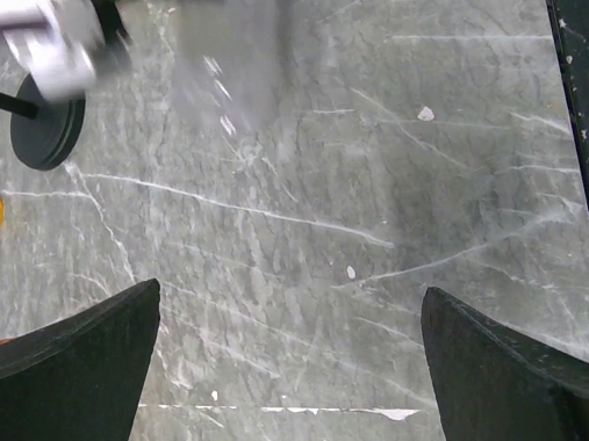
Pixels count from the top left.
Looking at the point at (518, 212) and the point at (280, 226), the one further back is the point at (280, 226).
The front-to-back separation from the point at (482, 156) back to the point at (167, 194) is 0.13 m.
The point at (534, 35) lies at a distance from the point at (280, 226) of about 0.19 m.
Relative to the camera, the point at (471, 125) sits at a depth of 0.26 m.
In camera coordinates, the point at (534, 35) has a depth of 0.25 m.
